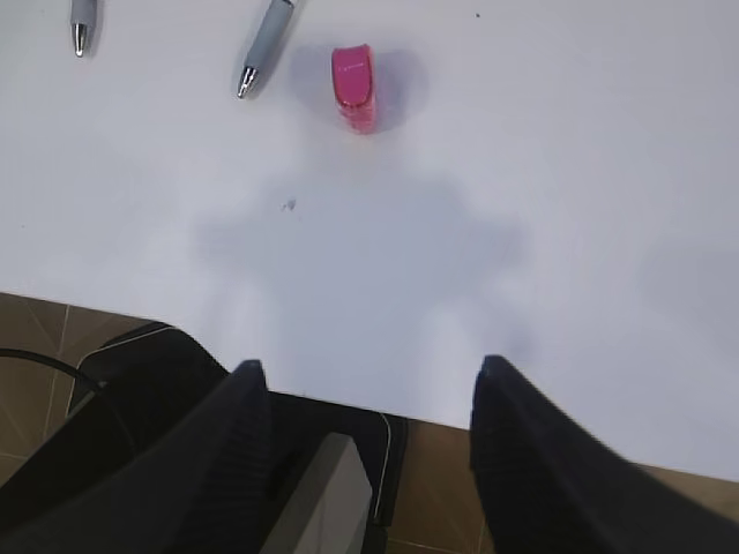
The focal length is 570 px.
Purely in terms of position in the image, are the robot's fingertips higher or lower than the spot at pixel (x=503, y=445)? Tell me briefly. The robot's fingertips are higher in the image.
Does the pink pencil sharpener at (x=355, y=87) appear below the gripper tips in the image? No.
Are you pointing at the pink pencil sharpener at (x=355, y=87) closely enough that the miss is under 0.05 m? yes
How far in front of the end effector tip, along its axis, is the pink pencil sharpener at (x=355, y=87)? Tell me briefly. About 0.171 m.
